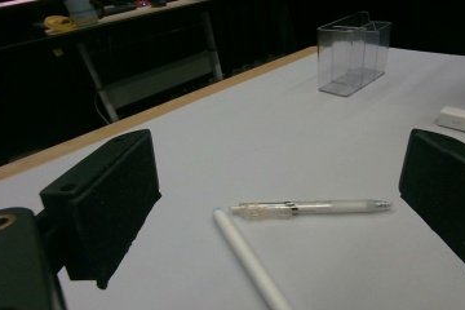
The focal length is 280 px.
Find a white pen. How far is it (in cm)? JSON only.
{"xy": [255, 211], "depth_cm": 27.4}
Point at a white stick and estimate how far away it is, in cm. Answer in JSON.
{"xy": [271, 293], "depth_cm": 19.5}
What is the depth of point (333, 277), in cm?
21.0
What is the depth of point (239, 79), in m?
0.636
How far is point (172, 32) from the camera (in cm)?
196.4
